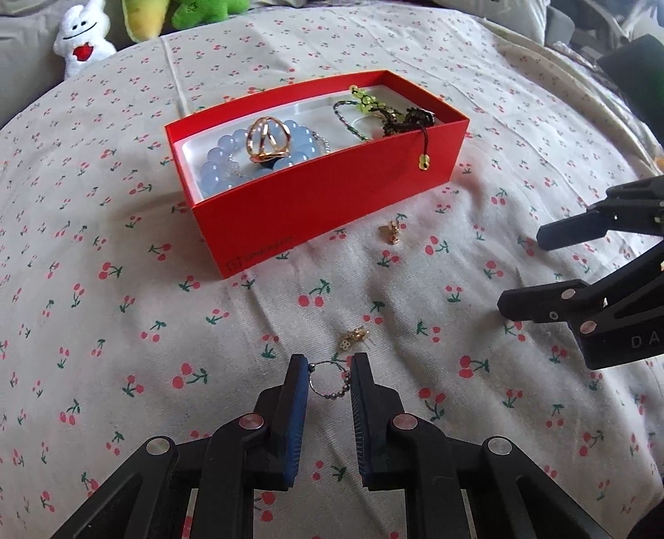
From the camera's point of view, which is nearer: the small gold charm at 356,335 or the surface at 145,225?
It looks like the small gold charm at 356,335 is nearer.
Tell me if the red box at 332,198 is beyond 40 cm from the camera. Write 1 for yes and 0 for no.
0
Report the point-to-point distance between the surface at 179,423 and the small gold charm at 356,335.
Estimated: 9.9 cm.
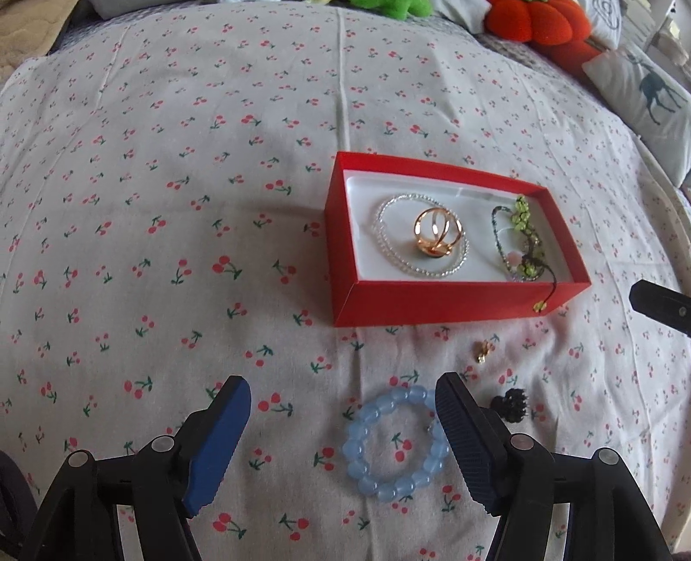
From the camera's point of view, which is nearer: the surface at 237,515 or the cherry-print sheet at 173,173?
It looks like the surface at 237,515 is nearer.
Tell me if the surface at 146,471 is beyond 12 cm from the camera. Write 1 for yes and 0 for no.
0
Report the point-to-point distance between the cherry-print sheet at 173,173 and the surface at 448,488.
Estimated: 30.0 cm.
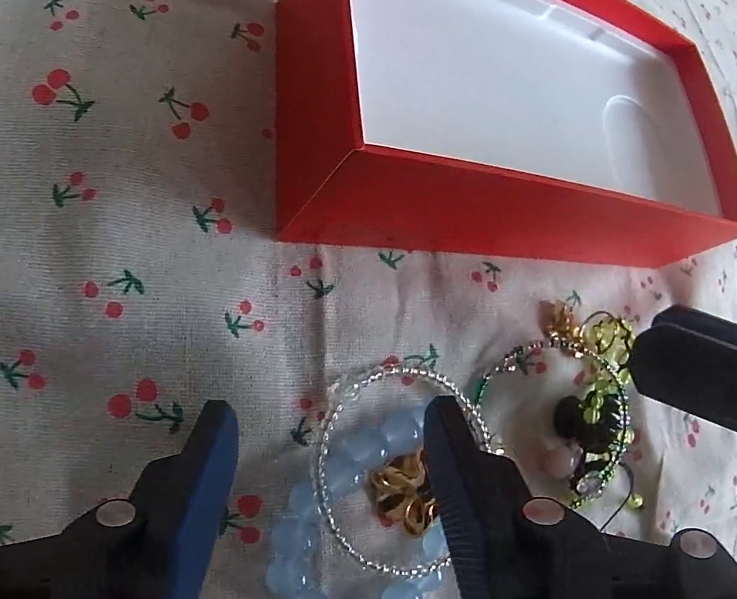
From the camera's point of view, which is nearer: the red box at 478,209 or the surface at 503,46?
It looks like the red box at 478,209 is nearer.
Tell me if the surface at 255,381 is beyond 30 cm from the camera. Write 1 for yes and 0 for no.
0
Report the point-to-point distance between the surface at 23,148 and the surface at 214,365.
Estimated: 8.0 cm.
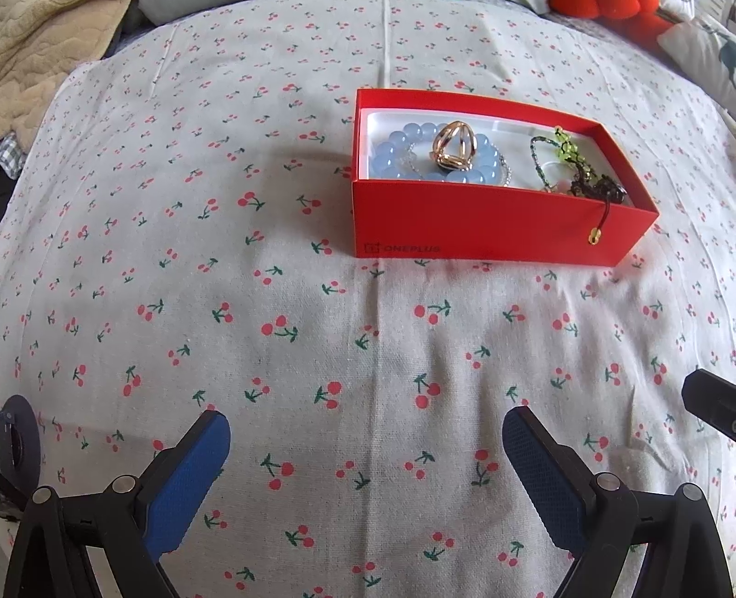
From the camera's point of view, which is nearer: the surface at 322,586 or the red box at 497,229?
It looks like the surface at 322,586 is nearer.
Tell me if the surface at 335,405 is beyond 30 cm from the camera. Write 1 for yes and 0 for no.
0
Report the point-to-point distance between the red box at 497,229 and the surface at 158,168.
Estimated: 26.2 cm.
